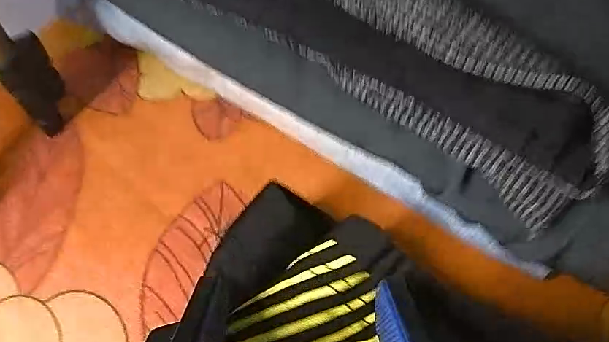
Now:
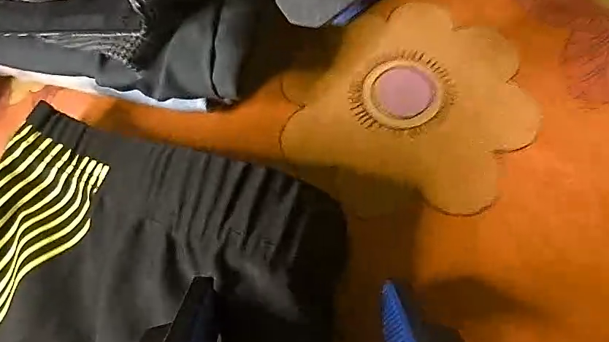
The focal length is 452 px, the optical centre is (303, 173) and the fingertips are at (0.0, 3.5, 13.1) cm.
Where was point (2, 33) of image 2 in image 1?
[230, 16]
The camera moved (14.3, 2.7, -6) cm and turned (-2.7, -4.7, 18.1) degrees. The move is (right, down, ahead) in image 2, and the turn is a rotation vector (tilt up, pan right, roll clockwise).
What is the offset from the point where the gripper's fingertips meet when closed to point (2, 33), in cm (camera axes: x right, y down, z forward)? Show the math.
Match in image 1: (230, 16)
Lens distortion: too large to triangulate
Depth ≈ 20.7 cm
Right of the camera ≈ -17.2 cm
Down from the camera ≈ -8.0 cm
Offset = (right, down, depth) − fingertips = (-17.2, -8.0, 20.7) − (0.0, 3.5, 13.1) = (-17.2, -11.5, 7.6) cm
Between the fingers? no
